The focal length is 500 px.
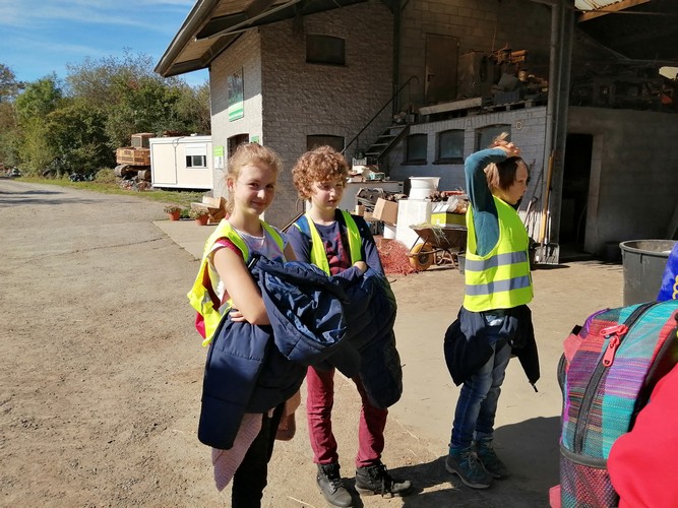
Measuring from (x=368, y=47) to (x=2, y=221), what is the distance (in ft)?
38.3

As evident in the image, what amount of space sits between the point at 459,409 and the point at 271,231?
1.41 metres

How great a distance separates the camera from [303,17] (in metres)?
12.0

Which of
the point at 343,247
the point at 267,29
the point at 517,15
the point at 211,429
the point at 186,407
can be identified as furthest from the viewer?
the point at 517,15

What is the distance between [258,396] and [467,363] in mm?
1234

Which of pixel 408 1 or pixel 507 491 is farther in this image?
pixel 408 1

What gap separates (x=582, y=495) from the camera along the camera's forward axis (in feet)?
3.75

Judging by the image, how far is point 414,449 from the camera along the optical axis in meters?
3.02

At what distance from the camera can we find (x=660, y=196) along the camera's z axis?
1030cm

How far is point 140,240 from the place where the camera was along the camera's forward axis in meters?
11.5

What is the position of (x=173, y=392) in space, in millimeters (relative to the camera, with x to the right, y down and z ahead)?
(-1266, 1061, 3812)

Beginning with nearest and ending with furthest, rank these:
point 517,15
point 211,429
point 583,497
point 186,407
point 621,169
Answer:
point 583,497
point 211,429
point 186,407
point 621,169
point 517,15

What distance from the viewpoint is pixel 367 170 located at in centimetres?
1173

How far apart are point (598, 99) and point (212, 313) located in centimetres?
998

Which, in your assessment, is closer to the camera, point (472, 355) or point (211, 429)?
point (211, 429)

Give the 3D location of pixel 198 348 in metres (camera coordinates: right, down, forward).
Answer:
(-1.33, 0.90, 4.74)

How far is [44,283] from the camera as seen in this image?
290 inches

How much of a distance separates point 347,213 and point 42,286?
636 centimetres

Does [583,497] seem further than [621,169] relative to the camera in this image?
No

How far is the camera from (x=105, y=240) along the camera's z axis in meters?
11.4

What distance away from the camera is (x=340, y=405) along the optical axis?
358 centimetres

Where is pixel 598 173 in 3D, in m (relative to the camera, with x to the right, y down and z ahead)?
(5.00, -1.56, 9.62)

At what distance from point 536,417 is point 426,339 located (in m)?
1.62
